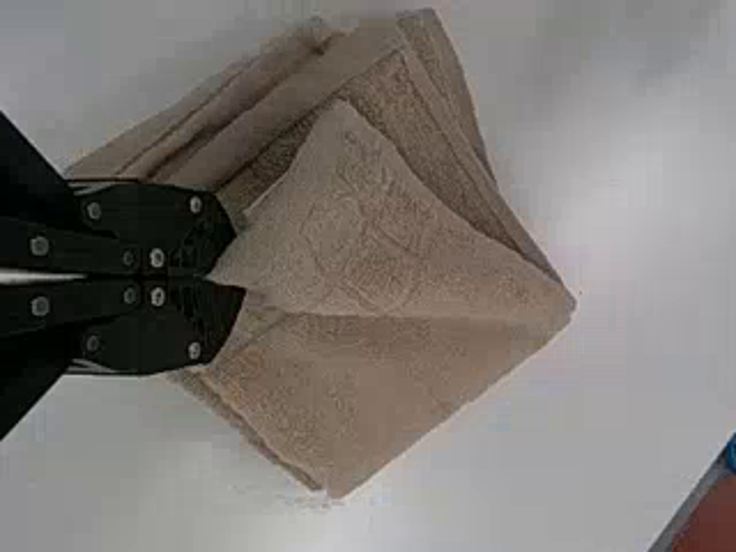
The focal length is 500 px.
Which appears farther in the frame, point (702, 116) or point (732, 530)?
point (732, 530)

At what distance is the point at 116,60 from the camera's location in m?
0.22

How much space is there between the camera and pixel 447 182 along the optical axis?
264mm

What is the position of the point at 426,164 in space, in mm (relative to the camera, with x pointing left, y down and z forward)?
(-31, -58, 259)

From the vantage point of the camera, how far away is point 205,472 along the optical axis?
0.27 metres

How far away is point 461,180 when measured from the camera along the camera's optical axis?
0.27 meters

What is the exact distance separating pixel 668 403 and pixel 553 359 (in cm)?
13.2

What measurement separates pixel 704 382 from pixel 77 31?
1.563ft

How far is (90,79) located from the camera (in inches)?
8.70

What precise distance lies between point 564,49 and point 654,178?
0.374ft

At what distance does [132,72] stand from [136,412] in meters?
0.16

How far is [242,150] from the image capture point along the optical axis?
0.23 m

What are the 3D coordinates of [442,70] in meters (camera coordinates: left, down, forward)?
(-0.039, -0.107, 0.256)

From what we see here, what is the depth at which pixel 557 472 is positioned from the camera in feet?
1.18

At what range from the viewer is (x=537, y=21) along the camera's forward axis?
279 millimetres

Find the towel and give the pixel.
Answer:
[378, 231]

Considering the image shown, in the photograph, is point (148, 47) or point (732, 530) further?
point (732, 530)

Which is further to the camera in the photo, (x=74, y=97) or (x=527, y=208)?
(x=527, y=208)
